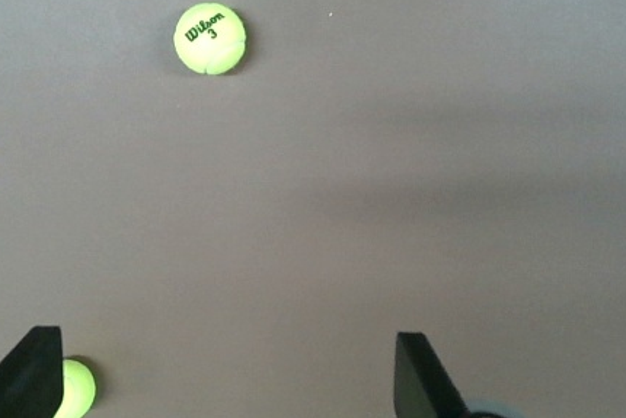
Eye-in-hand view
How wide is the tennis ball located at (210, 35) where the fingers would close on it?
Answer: About 2.6 inches
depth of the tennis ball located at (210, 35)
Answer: About 20.5 inches
